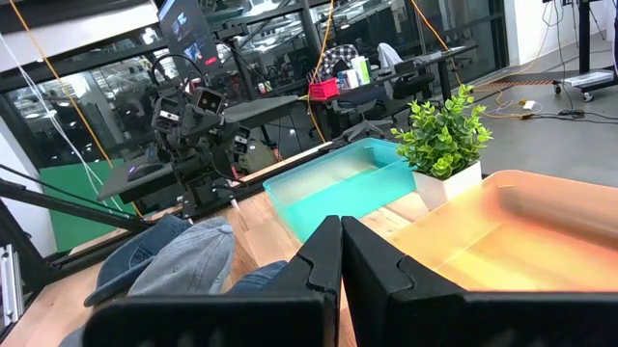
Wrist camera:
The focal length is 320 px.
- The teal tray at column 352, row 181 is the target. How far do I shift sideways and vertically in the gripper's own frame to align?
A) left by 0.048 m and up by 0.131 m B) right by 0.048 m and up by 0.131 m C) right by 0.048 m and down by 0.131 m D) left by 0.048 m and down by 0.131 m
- C)
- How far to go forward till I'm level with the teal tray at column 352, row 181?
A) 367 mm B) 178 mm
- A)
